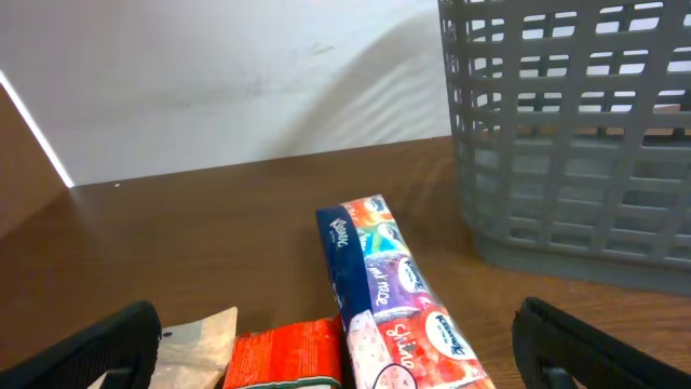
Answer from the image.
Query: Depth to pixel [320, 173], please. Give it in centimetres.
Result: 56.0 centimetres
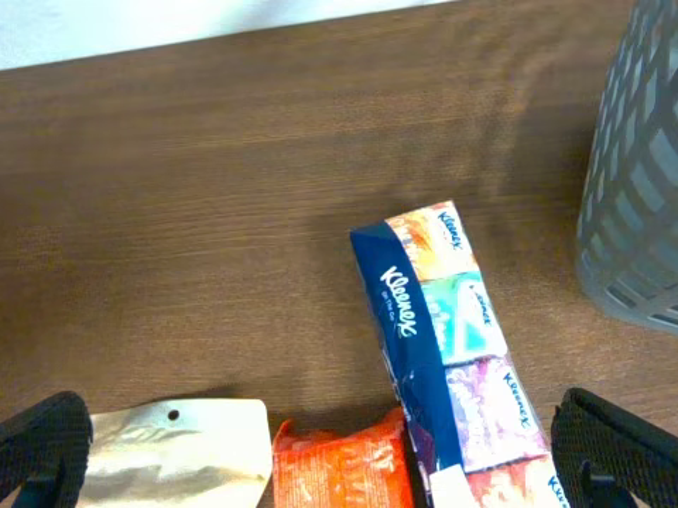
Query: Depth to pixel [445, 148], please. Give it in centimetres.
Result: 38.9 centimetres
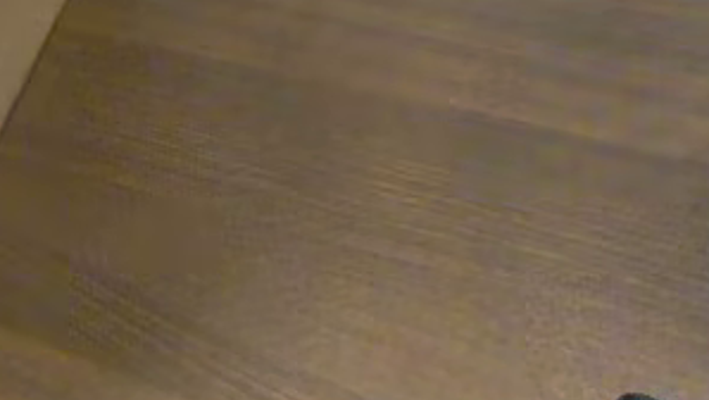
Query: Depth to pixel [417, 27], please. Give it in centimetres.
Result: 65.9 centimetres
